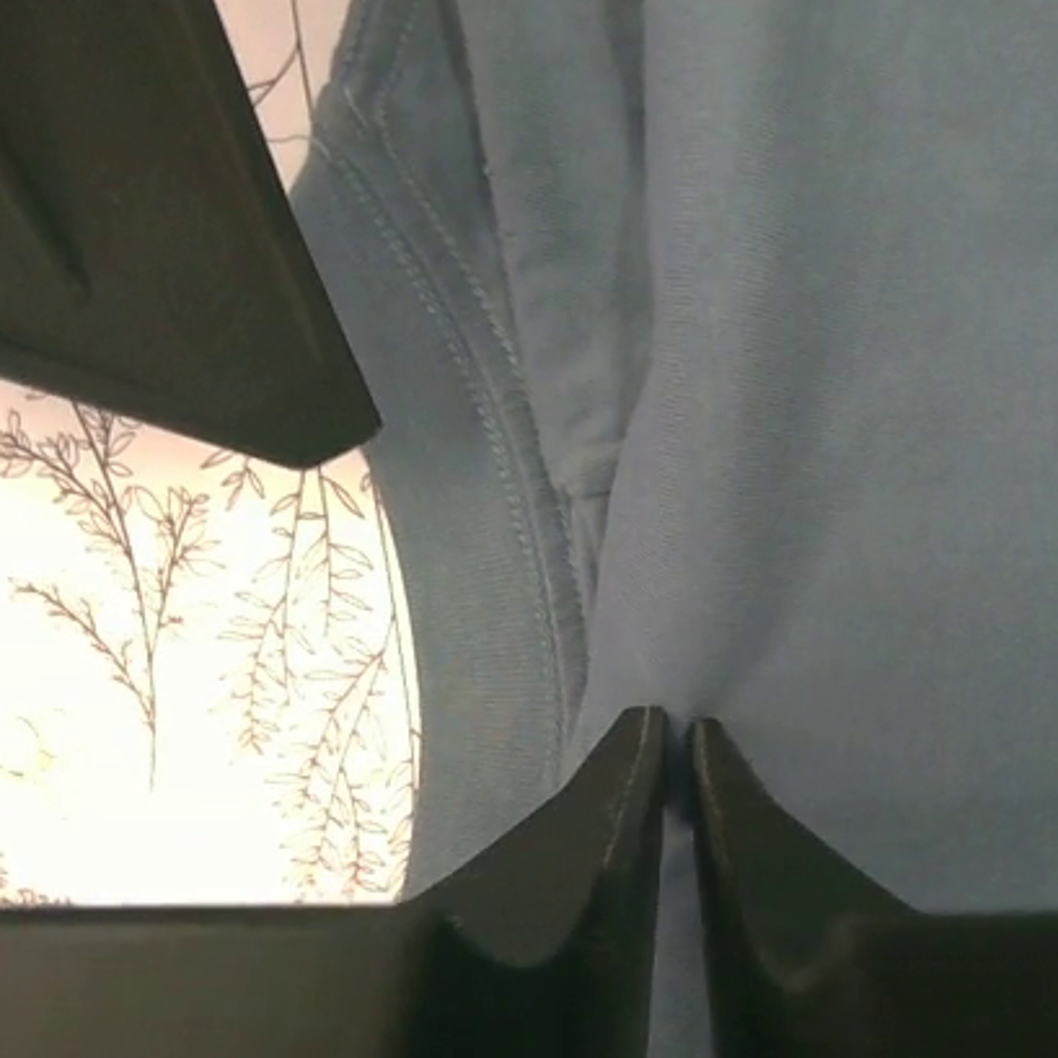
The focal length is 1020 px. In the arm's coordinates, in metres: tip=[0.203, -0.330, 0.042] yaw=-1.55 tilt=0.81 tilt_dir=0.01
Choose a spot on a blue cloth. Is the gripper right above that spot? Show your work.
Blue cloth: pixel (1038, 448)
Going straight down, the gripper lands at: (671, 733)
Offset right in the picture: about 0.055 m
Offset up in the picture: about 0.043 m
Picture right, in the arm's axes = (cos(yaw), sin(yaw)) = (cos(-1.55), sin(-1.55)) = (0.021, -1.000)
Picture up, in the arm's axes = (-sin(yaw), cos(yaw)) = (1.000, 0.021)
Move = offset right * picture right + offset up * picture up = 0.055 * (0.021, -1.000) + 0.043 * (1.000, 0.021) = (0.044, -0.054) m
Goal = tip + move = (0.203, -0.330) + (0.044, -0.054) = (0.247, -0.384) m
Distance to move = sqrt(0.044^2 + (-0.054)^2) = 0.070 m
Lined up (within 0.02 m)? 0.070 >= 0.02, so no
